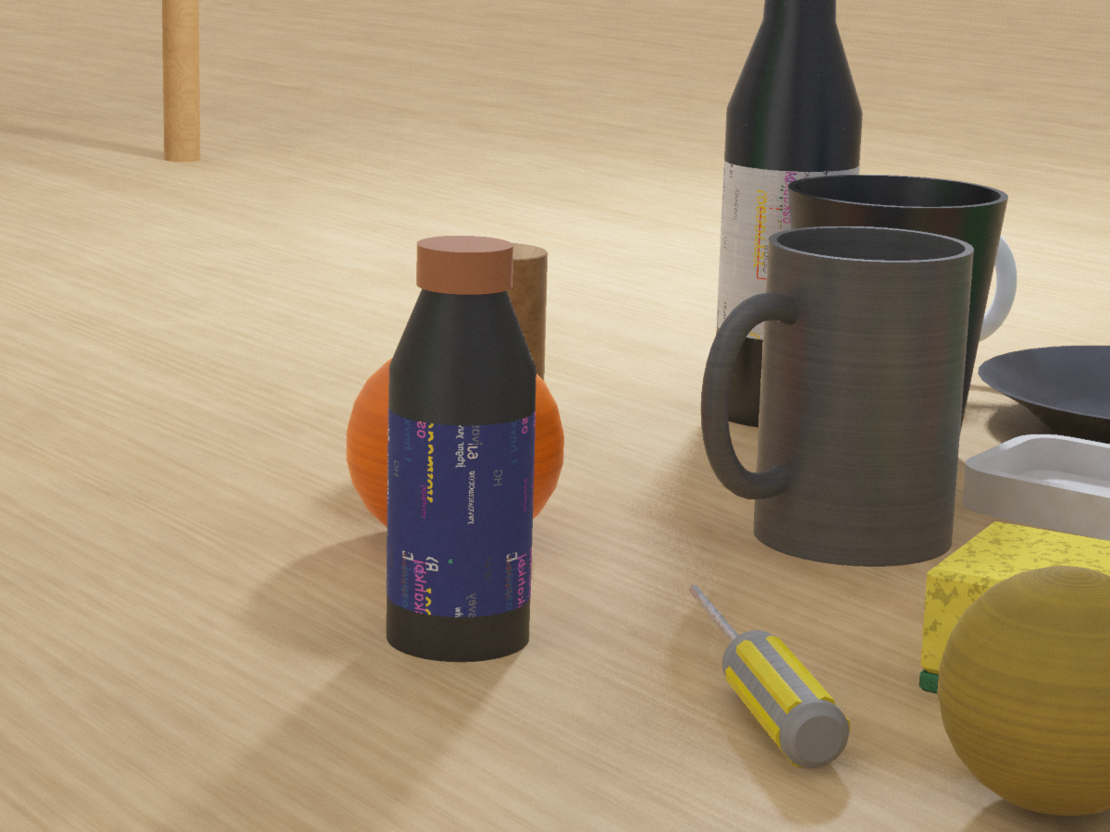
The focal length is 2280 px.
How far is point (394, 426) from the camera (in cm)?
70.9
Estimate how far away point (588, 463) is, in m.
0.946
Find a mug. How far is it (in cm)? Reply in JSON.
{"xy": [850, 394], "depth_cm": 80.7}
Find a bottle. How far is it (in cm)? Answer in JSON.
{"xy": [461, 459], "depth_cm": 69.9}
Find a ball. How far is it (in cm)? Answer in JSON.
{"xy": [1034, 690], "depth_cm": 58.3}
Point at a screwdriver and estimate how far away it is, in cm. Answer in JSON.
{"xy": [781, 693], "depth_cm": 64.4}
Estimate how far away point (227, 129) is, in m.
1.950
